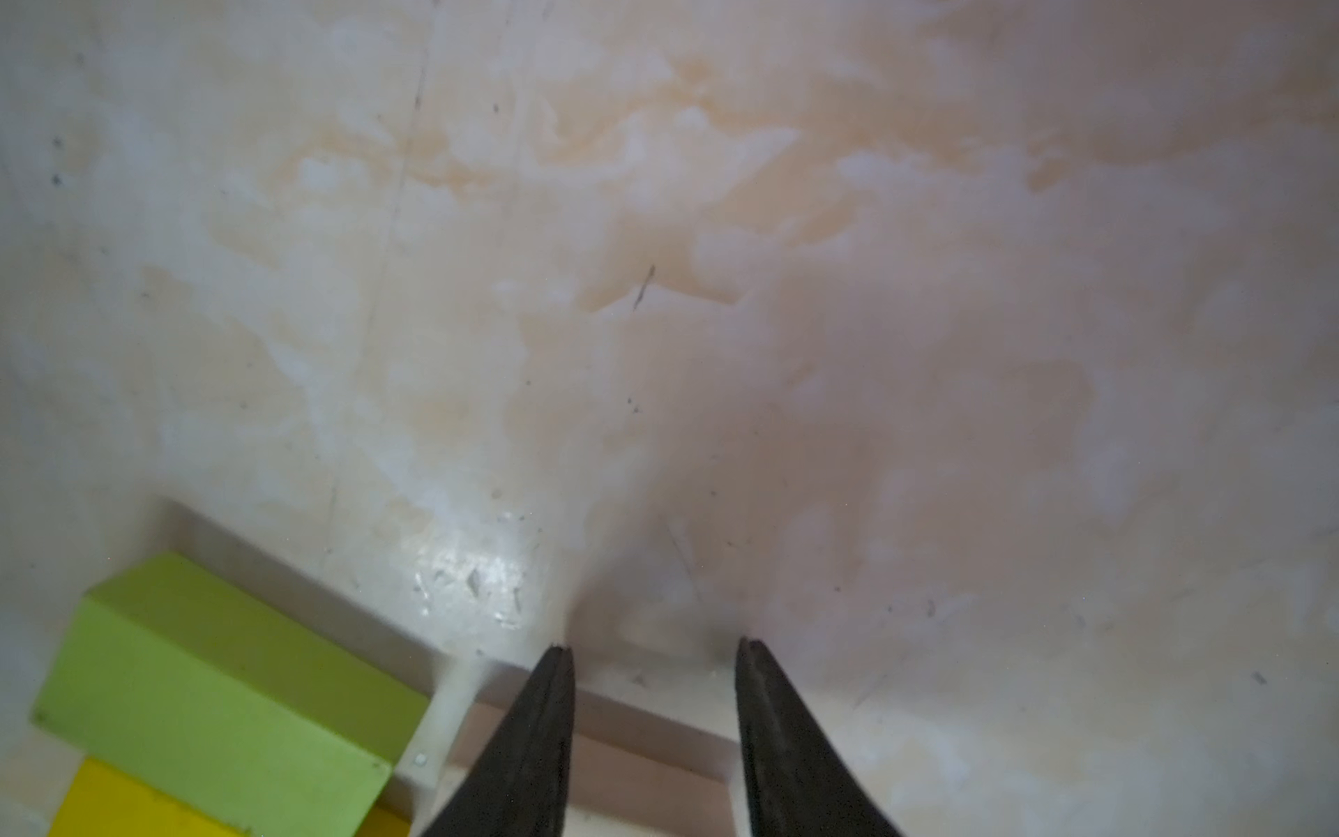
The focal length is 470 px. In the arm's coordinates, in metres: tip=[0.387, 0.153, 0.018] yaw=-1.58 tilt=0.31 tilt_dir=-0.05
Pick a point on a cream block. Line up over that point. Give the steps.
Cream block: at (653, 762)
Spot straight below the gripper: (655, 653)
Offset right in the picture ≈ -0.001 m
Offset up in the picture ≈ -0.026 m
Picture right, in the arm's axes = (cos(yaw), sin(yaw)) = (cos(-1.58), sin(-1.58)) = (-0.009, -1.000)
Picture up, in the arm's axes = (-sin(yaw), cos(yaw)) = (1.000, -0.009)
Move = offset right * picture right + offset up * picture up = -0.001 * (-0.009, -1.000) + (-0.026) * (1.000, -0.009) = (-0.026, 0.001) m
Goal = tip + move = (0.387, 0.153) + (-0.026, 0.001) = (0.361, 0.154) m
Distance to move = sqrt((-0.026)^2 + 0.001^2) = 0.026 m
Already lined up (within 0.02 m)? 0.026 >= 0.02, so no
